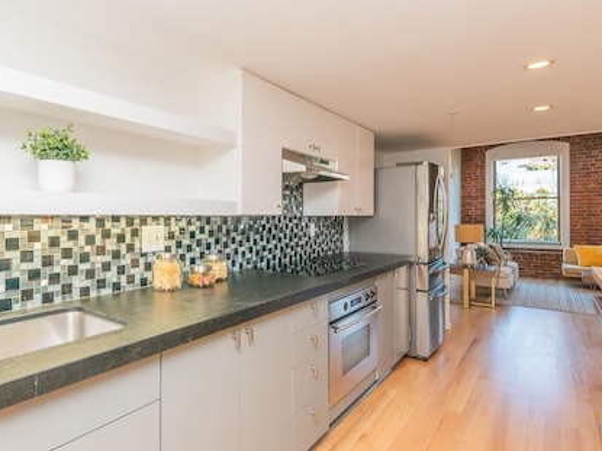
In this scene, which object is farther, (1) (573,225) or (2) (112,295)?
(1) (573,225)

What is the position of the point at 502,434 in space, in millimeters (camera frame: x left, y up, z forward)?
(-1119, -1188, 2446)

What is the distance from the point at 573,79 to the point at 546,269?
6.17 m

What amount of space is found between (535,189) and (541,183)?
0.44 ft

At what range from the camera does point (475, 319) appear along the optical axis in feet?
16.5

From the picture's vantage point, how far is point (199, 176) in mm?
2180

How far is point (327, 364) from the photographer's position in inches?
86.6

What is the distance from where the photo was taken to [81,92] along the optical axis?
1.31m

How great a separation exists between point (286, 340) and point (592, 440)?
6.14 feet

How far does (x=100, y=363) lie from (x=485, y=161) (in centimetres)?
834

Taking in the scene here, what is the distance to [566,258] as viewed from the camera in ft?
23.3

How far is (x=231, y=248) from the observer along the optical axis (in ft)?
7.84

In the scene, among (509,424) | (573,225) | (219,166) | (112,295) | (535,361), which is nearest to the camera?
(112,295)

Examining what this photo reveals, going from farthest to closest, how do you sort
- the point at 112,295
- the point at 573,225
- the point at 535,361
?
the point at 573,225 > the point at 535,361 > the point at 112,295

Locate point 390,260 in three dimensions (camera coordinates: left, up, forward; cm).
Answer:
(-70, -28, 333)

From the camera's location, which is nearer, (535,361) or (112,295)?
(112,295)

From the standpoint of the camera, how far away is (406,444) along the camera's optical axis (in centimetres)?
228

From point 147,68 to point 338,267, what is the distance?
173 centimetres

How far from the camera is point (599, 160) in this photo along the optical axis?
7352 millimetres

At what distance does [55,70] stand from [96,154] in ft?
1.23

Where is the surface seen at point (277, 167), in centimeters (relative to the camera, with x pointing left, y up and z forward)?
(16, 35, 234)

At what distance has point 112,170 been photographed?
67.3 inches

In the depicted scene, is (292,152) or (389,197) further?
(389,197)
